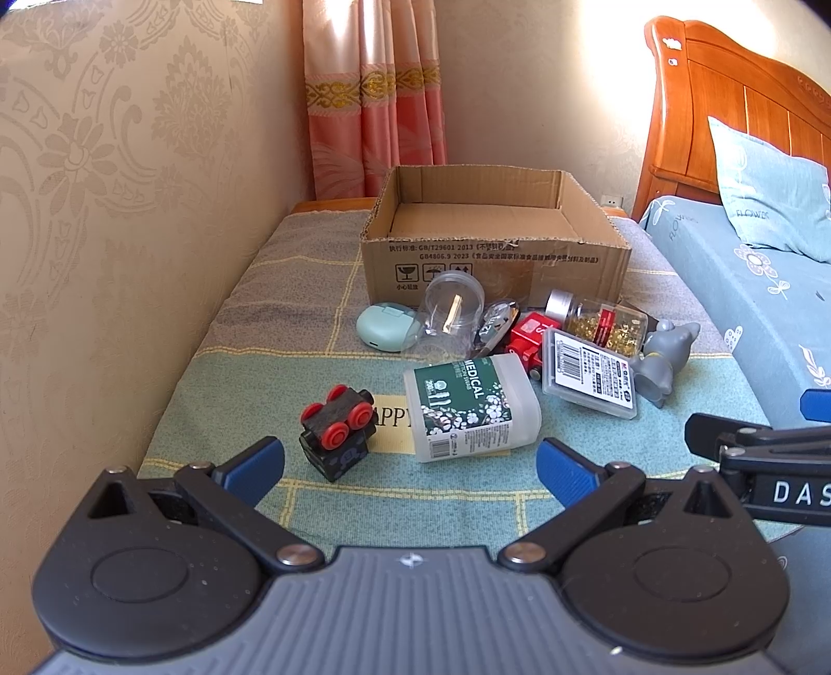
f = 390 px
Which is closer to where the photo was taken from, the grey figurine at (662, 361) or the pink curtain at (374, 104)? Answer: the grey figurine
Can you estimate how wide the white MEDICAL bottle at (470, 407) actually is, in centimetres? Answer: about 8.2 cm
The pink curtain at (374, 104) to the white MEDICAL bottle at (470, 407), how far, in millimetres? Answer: about 558 mm
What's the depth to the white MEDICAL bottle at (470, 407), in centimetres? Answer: about 23.9 cm
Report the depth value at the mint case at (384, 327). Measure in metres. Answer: about 0.330 m
